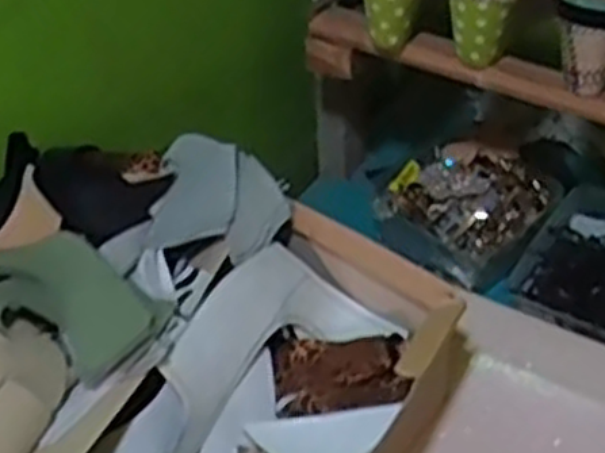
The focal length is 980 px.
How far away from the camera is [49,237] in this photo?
0.732m

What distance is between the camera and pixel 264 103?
1088 millimetres

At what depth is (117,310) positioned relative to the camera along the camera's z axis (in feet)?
2.238

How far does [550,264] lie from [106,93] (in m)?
0.441

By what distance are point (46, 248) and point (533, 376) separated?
1.227 feet

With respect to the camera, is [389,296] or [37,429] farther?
[389,296]

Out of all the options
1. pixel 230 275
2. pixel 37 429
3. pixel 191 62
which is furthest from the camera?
pixel 191 62

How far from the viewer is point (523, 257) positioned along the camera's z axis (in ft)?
3.078

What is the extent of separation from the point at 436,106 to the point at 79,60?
53.4 centimetres

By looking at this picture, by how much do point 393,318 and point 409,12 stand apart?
0.950 feet

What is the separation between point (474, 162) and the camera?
1.053 m

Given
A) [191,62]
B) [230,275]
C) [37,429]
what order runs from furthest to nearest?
[191,62]
[230,275]
[37,429]

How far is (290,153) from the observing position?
113.4 centimetres

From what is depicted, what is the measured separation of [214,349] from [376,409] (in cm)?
11.7

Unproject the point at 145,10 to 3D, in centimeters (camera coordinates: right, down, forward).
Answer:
(-14.5, -20.1, 93.0)

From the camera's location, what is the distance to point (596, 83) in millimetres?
805

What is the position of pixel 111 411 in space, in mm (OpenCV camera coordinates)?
(-122, 120, 649)

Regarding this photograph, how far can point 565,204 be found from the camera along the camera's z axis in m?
1.017

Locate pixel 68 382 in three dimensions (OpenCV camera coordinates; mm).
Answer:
(-155, 104, 671)

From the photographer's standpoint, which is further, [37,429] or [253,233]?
[253,233]

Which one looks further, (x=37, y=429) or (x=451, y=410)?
(x=451, y=410)

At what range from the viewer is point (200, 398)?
669mm

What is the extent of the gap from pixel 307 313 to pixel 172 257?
0.107 m
